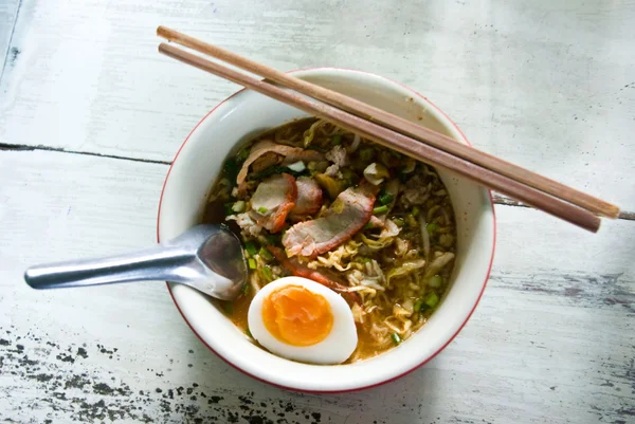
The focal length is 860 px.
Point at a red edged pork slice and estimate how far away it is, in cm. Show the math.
Location: (331, 224)
Edges: (288, 253), (374, 196)
Size in pixels = sqrt((374 - 288)^2 + (253 - 196)^2) = 103 px
Physical size ≈ 5.2 cm
Depth = focal length * physical size / size in pixels = 860 * 5.2 / 103 = 43.4 cm
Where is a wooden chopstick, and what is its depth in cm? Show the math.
Location: (398, 125)
Edges: (157, 30), (617, 214)
Size in pixels = sqrt((617 - 157)^2 + (214 - 30)^2) = 495 px
Physical size ≈ 22.5 cm
Depth = focal length * physical size / size in pixels = 860 * 22.5 / 495 = 39.1 cm
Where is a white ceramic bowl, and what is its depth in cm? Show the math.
Location: (268, 115)
Edges: (182, 147), (465, 321)
Size in pixels = sqrt((465 - 182)^2 + (321 - 147)^2) = 332 px
Physical size ≈ 15.7 cm
Depth = focal length * physical size / size in pixels = 860 * 15.7 / 332 = 40.7 cm
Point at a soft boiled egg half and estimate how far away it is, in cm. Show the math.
Location: (303, 321)
Edges: (251, 302), (357, 342)
Size in pixels = sqrt((357 - 251)^2 + (342 - 302)^2) = 113 px
Physical size ≈ 5.5 cm
Depth = focal length * physical size / size in pixels = 860 * 5.5 / 113 = 41.9 cm
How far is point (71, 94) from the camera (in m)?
0.50
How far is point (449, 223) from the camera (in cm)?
43.7
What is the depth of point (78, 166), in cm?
48.7
